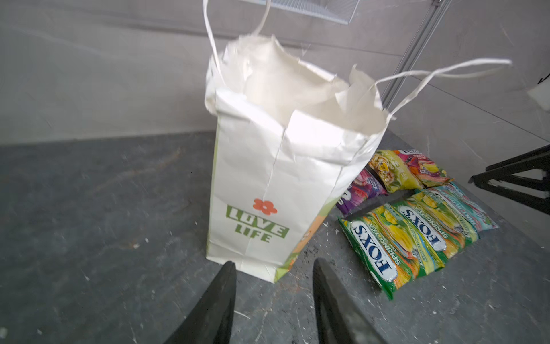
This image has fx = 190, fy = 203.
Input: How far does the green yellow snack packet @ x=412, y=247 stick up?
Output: Approximately 0.036m.
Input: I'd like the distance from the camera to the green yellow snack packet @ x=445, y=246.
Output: Approximately 0.368m.
